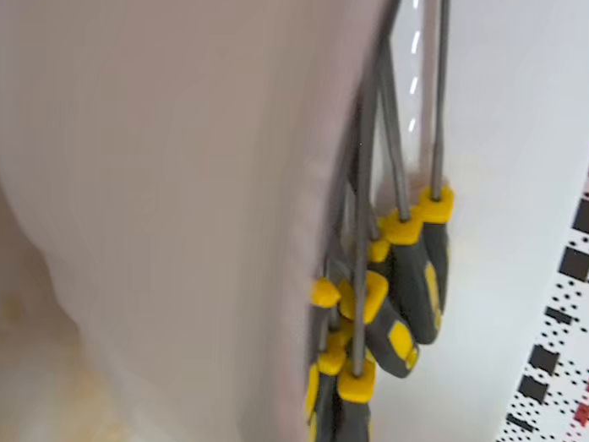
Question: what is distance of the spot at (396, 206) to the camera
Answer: The camera depth at the spot at (396, 206) is 0.206 meters.

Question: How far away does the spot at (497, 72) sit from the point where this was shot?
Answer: The camera is separated from the spot at (497, 72) by 0.185 meters.

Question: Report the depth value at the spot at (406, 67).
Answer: From the viewpoint of this photo, the spot at (406, 67) is 0.186 meters away.

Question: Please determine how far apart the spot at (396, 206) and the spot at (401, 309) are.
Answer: The segment joining the spot at (396, 206) and the spot at (401, 309) has a length of 0.039 meters.

